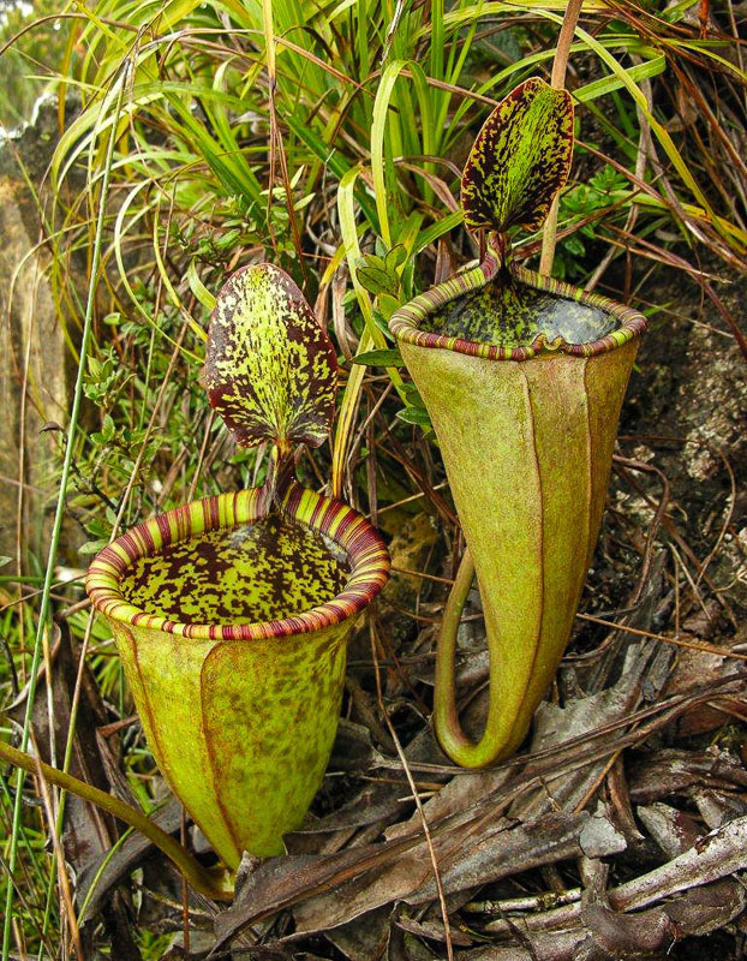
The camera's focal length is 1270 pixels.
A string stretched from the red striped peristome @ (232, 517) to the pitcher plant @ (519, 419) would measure 5.3 inches.
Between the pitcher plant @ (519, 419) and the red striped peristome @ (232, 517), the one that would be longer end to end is the pitcher plant.
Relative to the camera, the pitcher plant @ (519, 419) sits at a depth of 16.6 inches.
